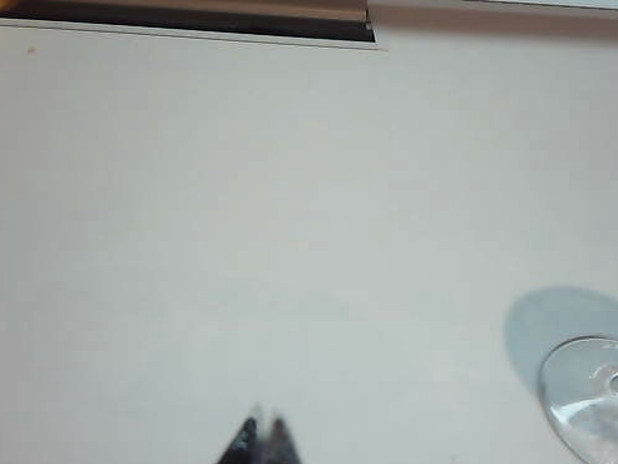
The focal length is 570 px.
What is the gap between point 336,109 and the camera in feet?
1.363

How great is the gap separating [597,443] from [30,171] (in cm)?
31.6

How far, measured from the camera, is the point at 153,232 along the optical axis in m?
0.300

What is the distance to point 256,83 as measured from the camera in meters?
0.439

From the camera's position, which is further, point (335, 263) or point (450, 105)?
point (450, 105)

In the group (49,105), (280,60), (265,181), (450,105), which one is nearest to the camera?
(265,181)

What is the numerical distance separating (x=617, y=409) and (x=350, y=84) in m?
0.303

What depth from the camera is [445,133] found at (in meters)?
0.398

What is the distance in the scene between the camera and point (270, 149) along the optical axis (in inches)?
14.45

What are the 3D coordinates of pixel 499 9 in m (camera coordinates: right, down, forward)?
(0.207, -0.242, 0.609)

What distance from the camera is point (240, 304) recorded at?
0.871 feet

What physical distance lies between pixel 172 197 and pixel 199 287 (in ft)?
0.242

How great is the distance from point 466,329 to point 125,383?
0.149 metres

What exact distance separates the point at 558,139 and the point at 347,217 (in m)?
0.186

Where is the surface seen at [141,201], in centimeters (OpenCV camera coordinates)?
(-9.3, -1.7, 31.9)

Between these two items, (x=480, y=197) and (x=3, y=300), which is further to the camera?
(x=480, y=197)

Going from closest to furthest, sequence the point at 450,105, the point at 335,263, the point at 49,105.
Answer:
the point at 335,263 → the point at 49,105 → the point at 450,105

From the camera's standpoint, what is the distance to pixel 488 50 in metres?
0.519

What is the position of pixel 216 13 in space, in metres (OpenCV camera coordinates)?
(-0.090, -0.212, 0.547)

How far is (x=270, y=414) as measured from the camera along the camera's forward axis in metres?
0.224

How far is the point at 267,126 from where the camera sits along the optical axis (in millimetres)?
391

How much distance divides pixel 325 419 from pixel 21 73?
0.354 meters

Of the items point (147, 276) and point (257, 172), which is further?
point (257, 172)
